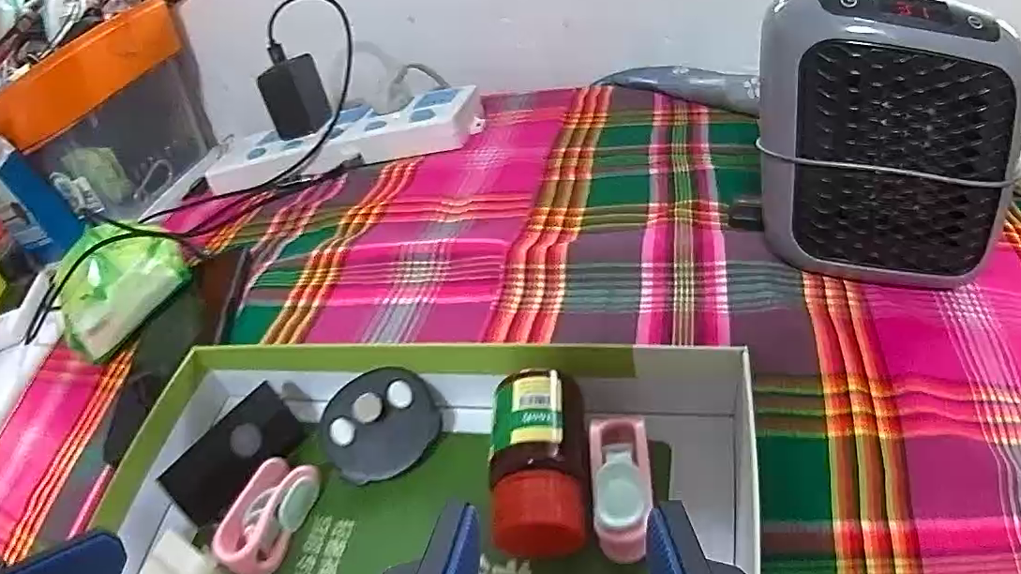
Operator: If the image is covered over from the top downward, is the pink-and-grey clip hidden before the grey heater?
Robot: no
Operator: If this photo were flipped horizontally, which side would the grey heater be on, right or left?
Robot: left
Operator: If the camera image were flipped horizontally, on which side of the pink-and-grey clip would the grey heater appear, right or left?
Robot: left
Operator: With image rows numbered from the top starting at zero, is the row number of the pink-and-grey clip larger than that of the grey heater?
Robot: yes
